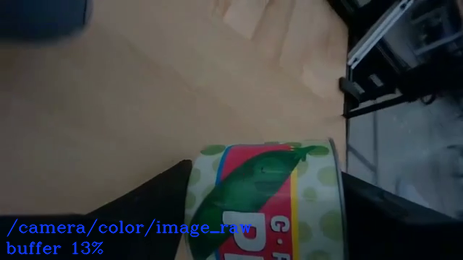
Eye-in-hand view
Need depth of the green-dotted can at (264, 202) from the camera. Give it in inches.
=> 3.0
